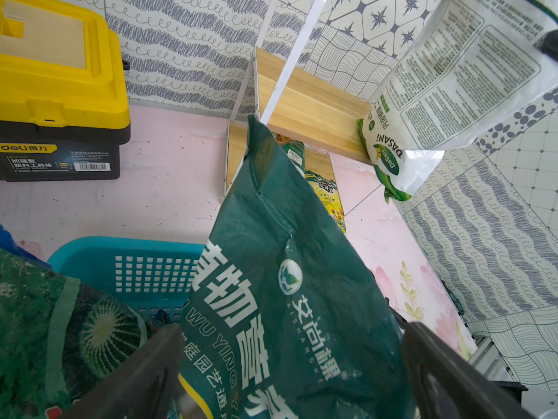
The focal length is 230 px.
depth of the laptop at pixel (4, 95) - Not found
dark green bag (x, y) - (289, 290)
the surface at (17, 297) camera depth - 147 mm
the surface at (154, 224) or the surface at (41, 30) in front - The surface at (41, 30)
